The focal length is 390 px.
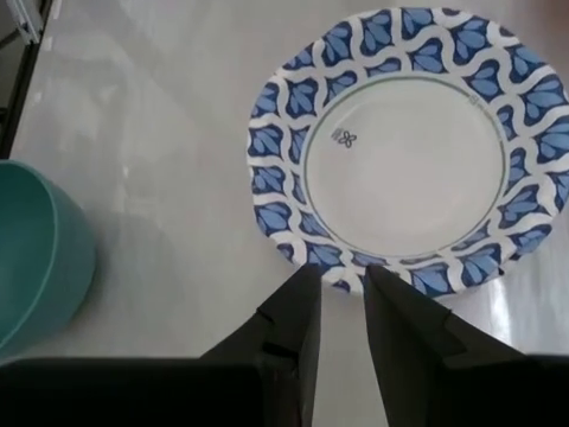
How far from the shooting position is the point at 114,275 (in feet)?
1.07

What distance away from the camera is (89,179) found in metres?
0.37

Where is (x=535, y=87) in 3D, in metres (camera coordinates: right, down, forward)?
(0.141, -0.071, 0.207)

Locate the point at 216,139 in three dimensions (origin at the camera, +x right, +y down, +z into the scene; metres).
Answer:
(-0.059, -0.064, 0.335)

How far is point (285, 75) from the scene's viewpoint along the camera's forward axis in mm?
247

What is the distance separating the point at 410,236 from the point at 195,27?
0.30m

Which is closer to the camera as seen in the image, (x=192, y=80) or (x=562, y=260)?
(x=562, y=260)

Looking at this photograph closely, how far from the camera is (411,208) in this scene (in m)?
0.24

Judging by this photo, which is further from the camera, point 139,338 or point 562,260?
point 139,338

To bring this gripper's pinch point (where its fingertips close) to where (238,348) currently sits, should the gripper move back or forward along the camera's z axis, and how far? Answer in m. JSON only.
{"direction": "back", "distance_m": 0.048}

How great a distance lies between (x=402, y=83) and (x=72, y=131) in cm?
32.3

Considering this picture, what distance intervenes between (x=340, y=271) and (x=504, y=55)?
158 millimetres

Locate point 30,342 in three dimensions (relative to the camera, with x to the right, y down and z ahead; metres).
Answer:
(-0.169, 0.085, 0.259)

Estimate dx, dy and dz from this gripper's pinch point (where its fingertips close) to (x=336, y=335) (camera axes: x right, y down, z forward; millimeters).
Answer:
(19, 63, 147)

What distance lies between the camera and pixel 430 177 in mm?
243

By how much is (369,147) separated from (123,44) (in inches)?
11.91

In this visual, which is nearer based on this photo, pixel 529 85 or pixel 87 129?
pixel 529 85

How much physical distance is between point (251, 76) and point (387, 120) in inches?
5.59

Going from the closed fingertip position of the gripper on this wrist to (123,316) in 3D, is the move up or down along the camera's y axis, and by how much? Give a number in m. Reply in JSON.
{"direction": "down", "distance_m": 0.063}

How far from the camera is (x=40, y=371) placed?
0.04m

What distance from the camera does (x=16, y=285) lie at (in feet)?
1.10

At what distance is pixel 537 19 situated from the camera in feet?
0.92

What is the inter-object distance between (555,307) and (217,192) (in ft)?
0.82

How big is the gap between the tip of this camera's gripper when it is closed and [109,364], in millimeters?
79

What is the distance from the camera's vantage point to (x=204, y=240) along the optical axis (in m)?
0.31
